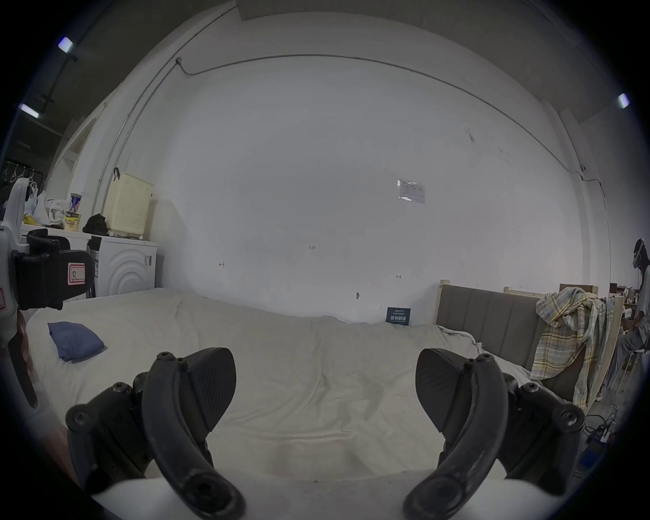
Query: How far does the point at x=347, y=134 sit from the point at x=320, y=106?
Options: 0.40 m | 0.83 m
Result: 0.40 m
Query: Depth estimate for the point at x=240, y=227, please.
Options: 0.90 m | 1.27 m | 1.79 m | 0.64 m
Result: 1.27 m
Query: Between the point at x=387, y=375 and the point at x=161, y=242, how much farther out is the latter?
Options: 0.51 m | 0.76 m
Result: 0.76 m
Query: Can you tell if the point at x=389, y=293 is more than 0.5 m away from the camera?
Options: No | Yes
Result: Yes
